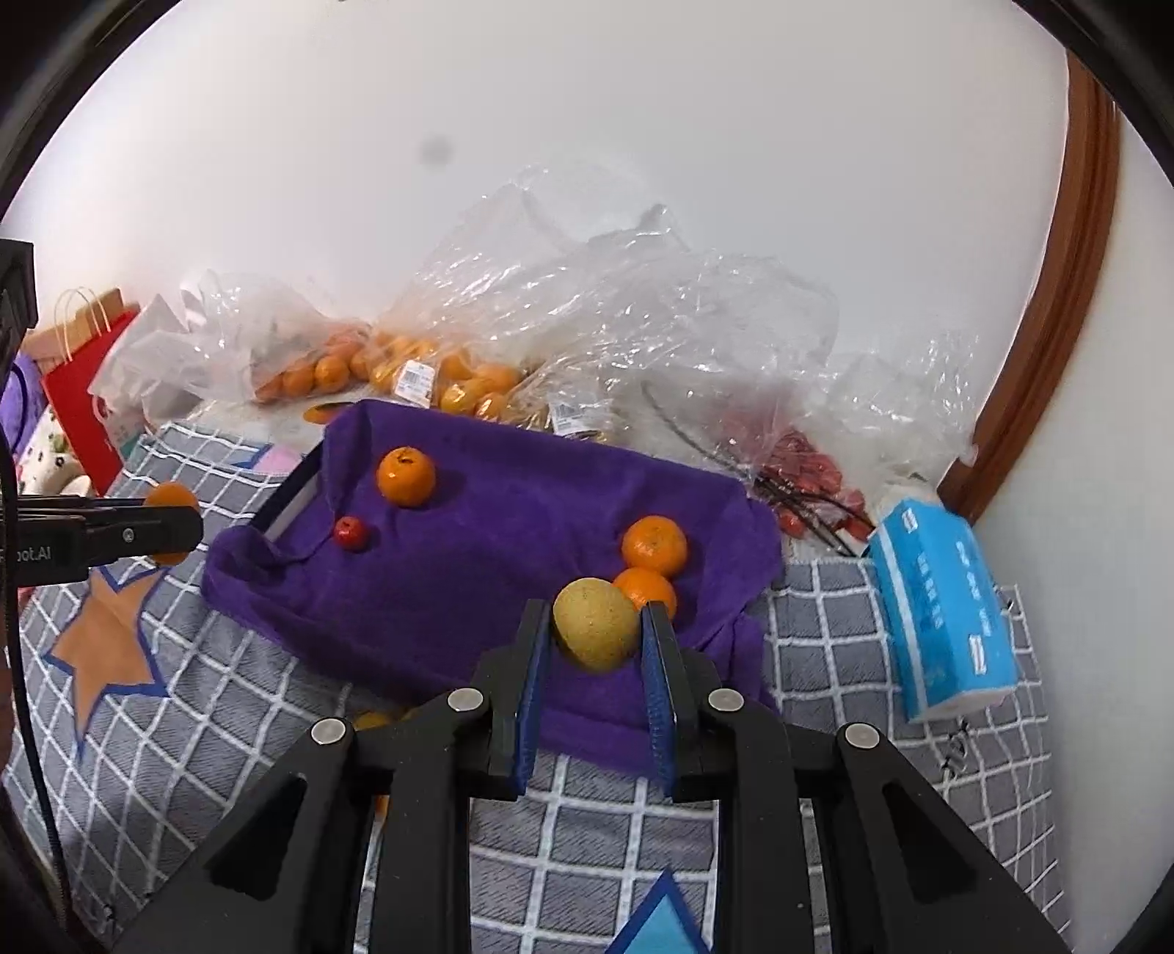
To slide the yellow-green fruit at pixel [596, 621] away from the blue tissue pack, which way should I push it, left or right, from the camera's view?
Left
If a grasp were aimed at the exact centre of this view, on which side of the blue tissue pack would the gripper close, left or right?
Left
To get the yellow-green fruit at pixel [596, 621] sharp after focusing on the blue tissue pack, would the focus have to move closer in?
Yes
